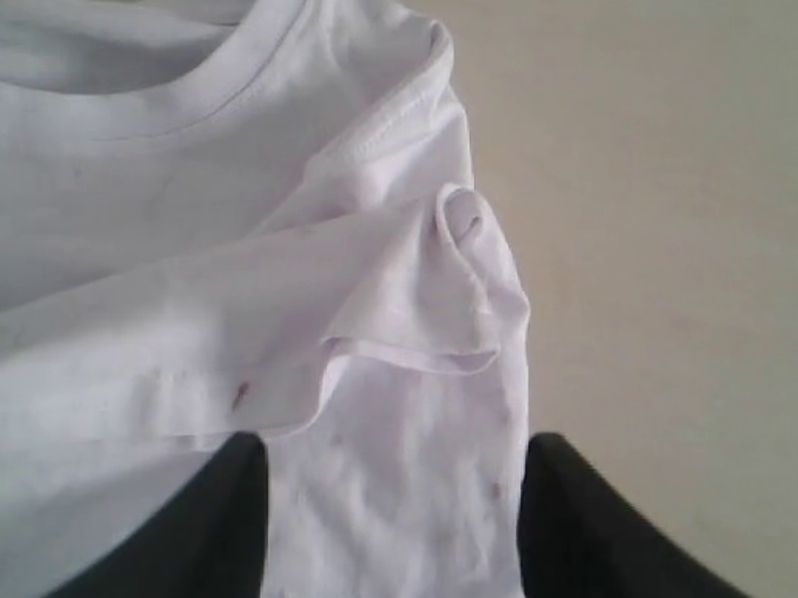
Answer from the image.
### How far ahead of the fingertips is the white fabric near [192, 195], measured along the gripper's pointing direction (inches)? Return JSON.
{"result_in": 6}

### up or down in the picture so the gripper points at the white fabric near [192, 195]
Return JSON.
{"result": "up"}

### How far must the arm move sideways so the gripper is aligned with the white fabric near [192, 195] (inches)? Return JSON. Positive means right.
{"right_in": -3}

